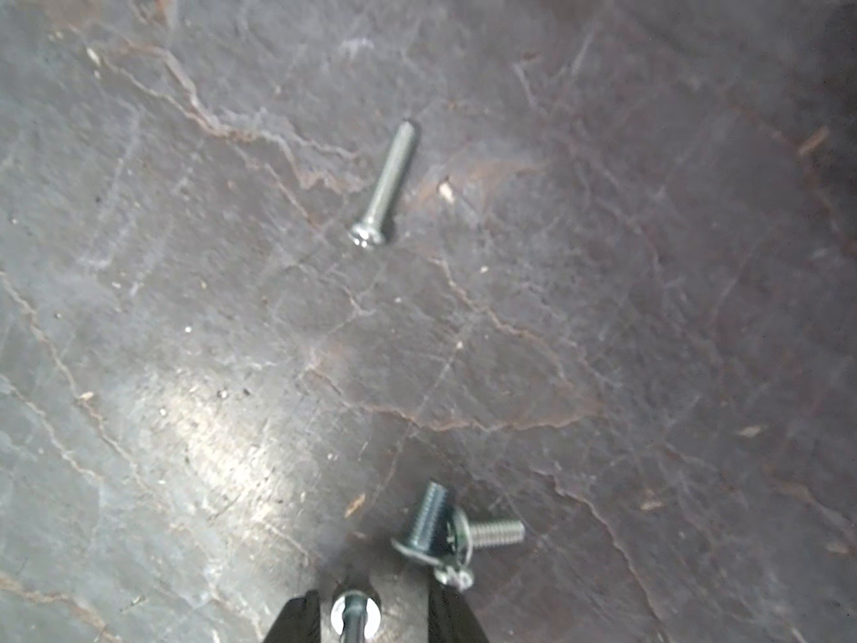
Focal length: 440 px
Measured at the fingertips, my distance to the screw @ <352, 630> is 0.3 in.
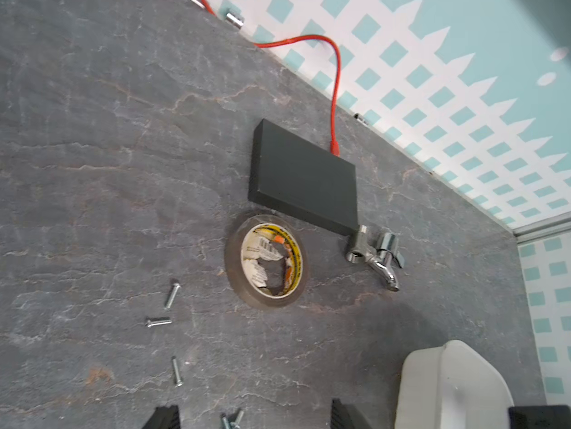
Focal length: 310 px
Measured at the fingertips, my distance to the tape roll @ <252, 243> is 10.1 in.
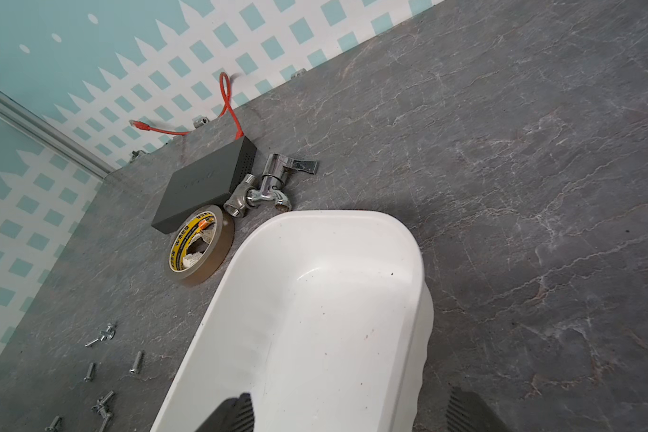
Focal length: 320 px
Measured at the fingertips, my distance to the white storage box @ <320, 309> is 7.0 in.
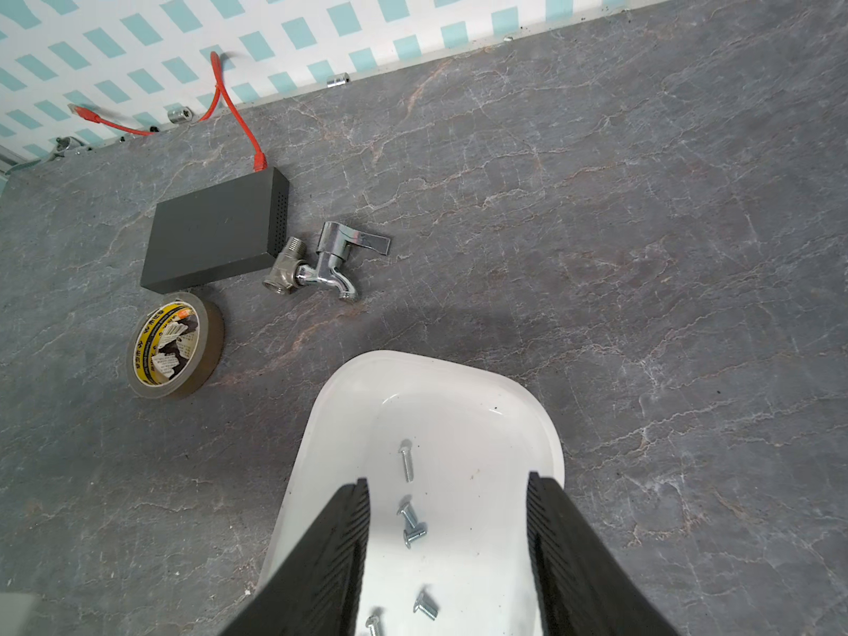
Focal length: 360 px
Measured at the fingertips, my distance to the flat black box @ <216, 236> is 15.5 in.
